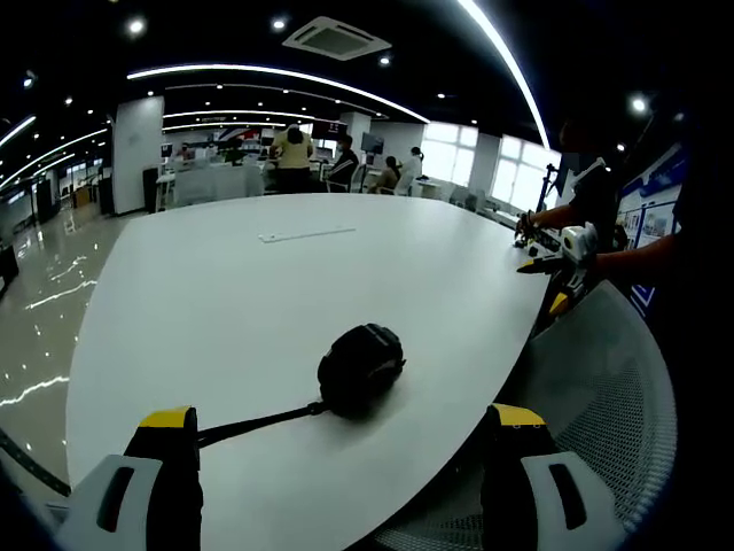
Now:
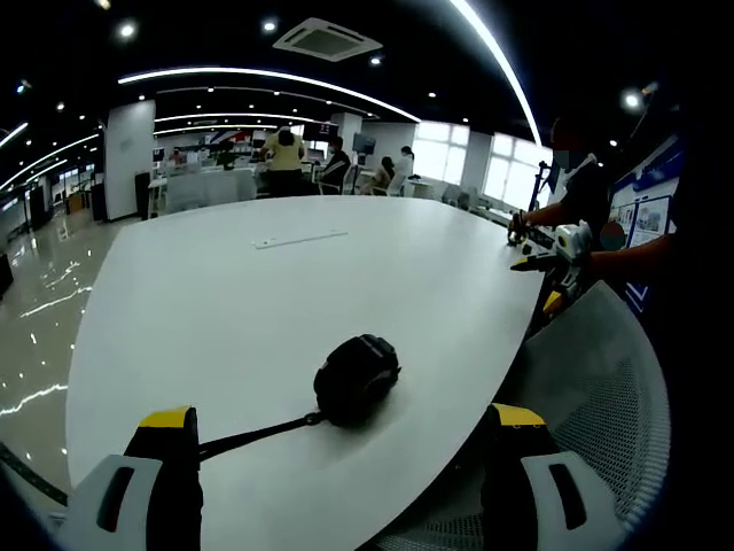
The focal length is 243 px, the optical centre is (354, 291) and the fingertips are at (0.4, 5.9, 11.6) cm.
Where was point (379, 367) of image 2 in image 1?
[383, 357]
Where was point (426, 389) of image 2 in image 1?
[431, 383]
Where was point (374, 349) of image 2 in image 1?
[379, 337]
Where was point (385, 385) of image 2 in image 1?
[389, 376]
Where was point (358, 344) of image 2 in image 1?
[363, 332]
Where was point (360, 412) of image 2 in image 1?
[363, 403]
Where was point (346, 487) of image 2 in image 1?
[348, 479]
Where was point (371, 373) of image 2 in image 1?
[375, 362]
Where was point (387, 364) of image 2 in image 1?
[391, 354]
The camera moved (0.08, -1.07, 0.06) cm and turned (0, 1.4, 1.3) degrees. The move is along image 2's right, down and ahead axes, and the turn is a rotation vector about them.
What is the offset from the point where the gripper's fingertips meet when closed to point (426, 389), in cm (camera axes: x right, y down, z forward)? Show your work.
Same point in image 1: (431, 383)
Lens distortion: small
Corrected for the turn = (431, 383) rotated by (0, -1.4, -1.3) degrees = (427, 381)
Disparity in y = 381 − 389 = -8 px, too small to triangulate
Depth by eye ≈ 27.9 cm
Right of the camera ≈ 9.0 cm
Down from the camera ≈ 12.4 cm
Offset = (right, down, depth) − fingertips = (9.0, 12.4, 27.9) − (0.4, 5.9, 11.6) = (8.6, 6.5, 16.3) cm
Between the fingers? no
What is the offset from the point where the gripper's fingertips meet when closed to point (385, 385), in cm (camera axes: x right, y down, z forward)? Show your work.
Same point in image 1: (389, 376)
Lens distortion: too large to triangulate
Depth by eye ≈ 23.3 cm
Right of the camera ≈ 3.2 cm
Down from the camera ≈ 9.6 cm
Offset = (right, down, depth) − fingertips = (3.2, 9.6, 23.3) − (0.4, 5.9, 11.6) = (2.8, 3.7, 11.7) cm
Between the fingers? no
